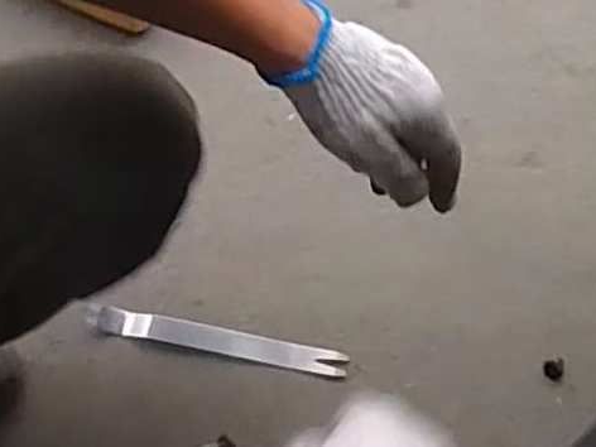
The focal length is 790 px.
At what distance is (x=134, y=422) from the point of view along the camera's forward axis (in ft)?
2.317

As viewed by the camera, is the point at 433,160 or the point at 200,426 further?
the point at 200,426

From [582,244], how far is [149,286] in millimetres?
412

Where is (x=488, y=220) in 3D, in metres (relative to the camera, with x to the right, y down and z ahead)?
(0.186, -0.003, 0.767)

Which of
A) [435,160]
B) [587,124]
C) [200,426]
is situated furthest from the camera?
[587,124]

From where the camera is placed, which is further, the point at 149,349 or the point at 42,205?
the point at 149,349

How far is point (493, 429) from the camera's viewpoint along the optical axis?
2.271 feet

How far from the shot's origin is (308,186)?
2.573ft

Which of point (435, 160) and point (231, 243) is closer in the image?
point (435, 160)

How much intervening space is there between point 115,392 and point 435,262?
1.041ft

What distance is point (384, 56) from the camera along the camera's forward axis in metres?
0.447

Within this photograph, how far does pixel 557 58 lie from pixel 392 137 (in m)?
0.450

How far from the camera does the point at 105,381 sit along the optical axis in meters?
0.718

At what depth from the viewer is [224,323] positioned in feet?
2.402

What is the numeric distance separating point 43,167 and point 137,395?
0.932 feet

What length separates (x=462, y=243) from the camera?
760 mm

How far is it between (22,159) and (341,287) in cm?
33.9

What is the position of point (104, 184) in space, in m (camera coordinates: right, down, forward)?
(-0.123, -0.024, 0.507)

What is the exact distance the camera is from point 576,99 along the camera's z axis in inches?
31.64

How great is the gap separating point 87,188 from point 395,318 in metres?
0.334

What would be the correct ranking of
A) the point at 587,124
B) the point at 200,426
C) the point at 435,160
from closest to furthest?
the point at 435,160 < the point at 200,426 < the point at 587,124

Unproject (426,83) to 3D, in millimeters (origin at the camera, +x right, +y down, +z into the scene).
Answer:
(74, -81, 455)

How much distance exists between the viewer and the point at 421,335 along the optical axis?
72.0cm
